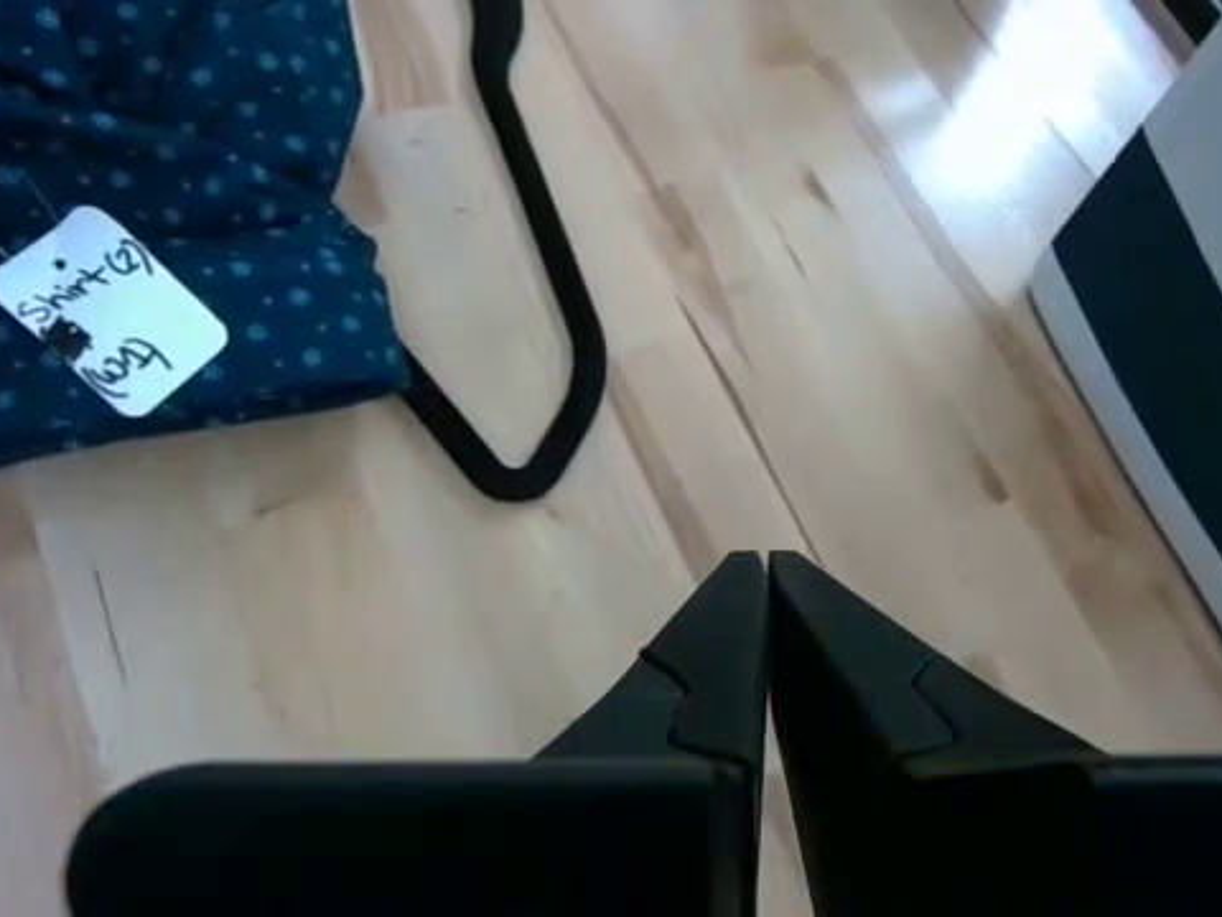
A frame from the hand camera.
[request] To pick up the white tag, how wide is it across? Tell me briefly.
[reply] Probably around 35mm.
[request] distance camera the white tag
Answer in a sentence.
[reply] The camera is 222mm from the white tag.
